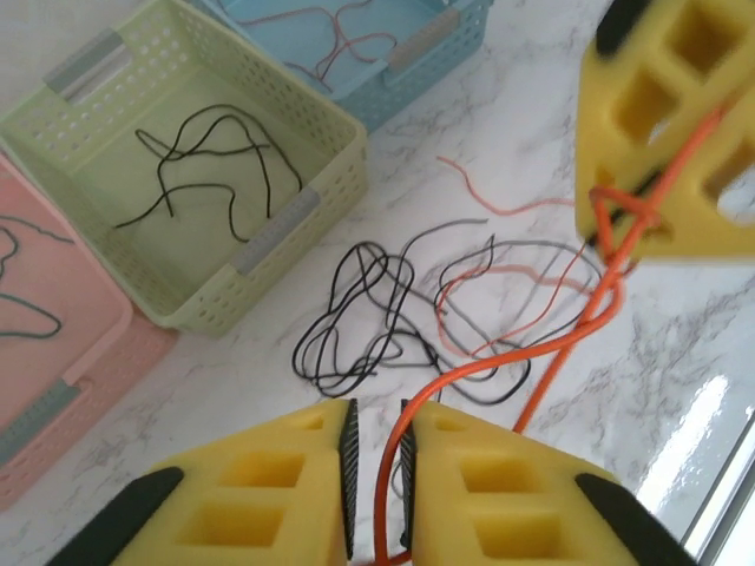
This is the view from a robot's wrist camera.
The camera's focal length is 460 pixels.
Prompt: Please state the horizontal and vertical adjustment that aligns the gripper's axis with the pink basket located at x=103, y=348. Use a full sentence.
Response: The gripper should go 0.19 m to the left and 0.12 m down.

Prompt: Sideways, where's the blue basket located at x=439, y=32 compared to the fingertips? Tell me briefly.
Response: Approximately 0.05 m to the right.

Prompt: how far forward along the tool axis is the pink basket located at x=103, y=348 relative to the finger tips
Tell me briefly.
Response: Something like 0.18 m.

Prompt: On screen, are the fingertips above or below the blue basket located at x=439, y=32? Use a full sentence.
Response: The fingertips appear below the blue basket located at x=439, y=32 in the picture.

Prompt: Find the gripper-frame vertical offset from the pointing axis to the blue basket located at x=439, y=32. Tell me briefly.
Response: Move 0.07 m up.

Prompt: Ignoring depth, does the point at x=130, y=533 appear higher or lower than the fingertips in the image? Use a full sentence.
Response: The point at x=130, y=533 is lower in the image.

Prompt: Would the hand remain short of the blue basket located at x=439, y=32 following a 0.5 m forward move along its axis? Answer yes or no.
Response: no

